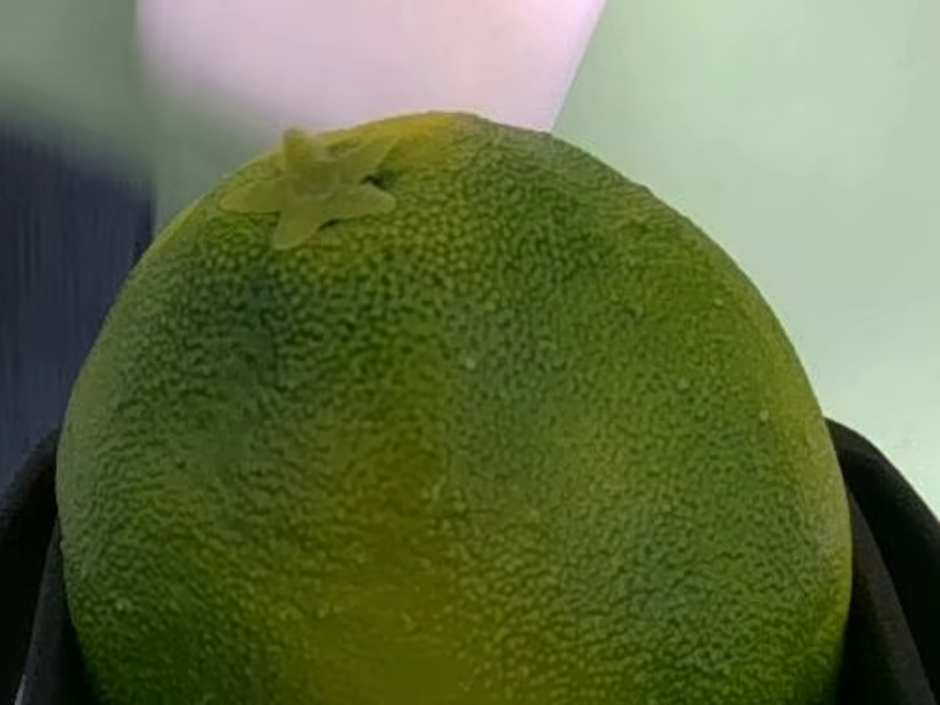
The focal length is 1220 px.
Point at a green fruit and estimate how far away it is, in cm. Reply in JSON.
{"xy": [452, 502], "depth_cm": 8.2}
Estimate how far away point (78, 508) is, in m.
0.096
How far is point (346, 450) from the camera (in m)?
0.083
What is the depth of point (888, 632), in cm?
9.2
